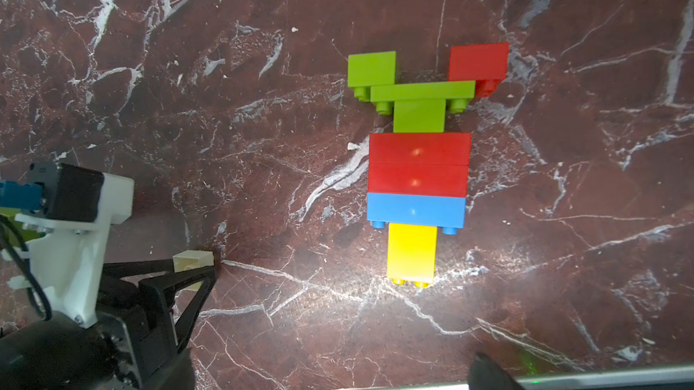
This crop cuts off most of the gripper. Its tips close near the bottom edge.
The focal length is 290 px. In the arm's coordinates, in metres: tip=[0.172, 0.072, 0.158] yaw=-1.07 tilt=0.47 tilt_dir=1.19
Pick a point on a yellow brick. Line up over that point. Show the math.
Yellow brick: at (411, 253)
Where the gripper would land: (387, 248)
Gap right in the picture ≈ 0.020 m
Gap up in the picture ≈ 0.006 m
Picture right, in the arm's axes = (cos(yaw), sin(yaw)) = (cos(-1.07), sin(-1.07)) = (0.480, -0.877)
Picture up, in the arm's axes = (-sin(yaw), cos(yaw)) = (0.877, 0.480)
Move = gap right · picture right + gap up · picture up = 0.020 · (0.480, -0.877) + 0.006 · (0.877, 0.480) = (0.015, -0.015) m
Target = tip + move = (0.172, 0.072) + (0.015, -0.015) = (0.187, 0.057) m
Length of the move = √(0.015² + (-0.015)²) = 0.021 m
Already lined up (within 0.02 m)? 0.021 ≥ 0.02, so no
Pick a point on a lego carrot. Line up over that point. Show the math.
Lego carrot: at (417, 173)
Where the gripper would land: (387, 248)
Gap right in the picture ≈ 0.021 m
Gap up in the picture ≈ 0.058 m
Picture right, in the arm's axes = (cos(yaw), sin(yaw)) = (cos(-1.07), sin(-1.07)) = (0.480, -0.877)
Picture up, in the arm's axes = (-sin(yaw), cos(yaw)) = (0.877, 0.480)
Move = gap right · picture right + gap up · picture up = 0.021 · (0.480, -0.877) + 0.058 · (0.877, 0.480) = (0.061, 0.009) m
Target = tip + move = (0.172, 0.072) + (0.061, 0.009) = (0.233, 0.081) m
Length of the move = √(0.061² + 0.009²) = 0.062 m
Already lined up (within 0.02 m)? 0.062 ≥ 0.02, so no
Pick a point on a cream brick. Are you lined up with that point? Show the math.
Cream brick: at (191, 260)
Where the gripper would land: (387, 248)
Gap right in the picture ≈ -0.184 m
Gap up in the picture ≈ -0.022 m
Picture right, in the arm's axes = (cos(yaw), sin(yaw)) = (cos(-1.07), sin(-1.07)) = (0.480, -0.877)
Picture up, in the arm's axes = (-sin(yaw), cos(yaw)) = (0.877, 0.480)
Move = gap right · picture right + gap up · picture up = -0.184 · (0.480, -0.877) + (-0.022) · (0.877, 0.480) = (-0.108, 0.151) m
Target = tip + move = (0.172, 0.072) + (-0.108, 0.151) = (0.064, 0.223) m
Length of the move = √((-0.108)² + 0.151²) = 0.186 m
Lined up (within 0.02 m)? 0.186 ≥ 0.02, so no
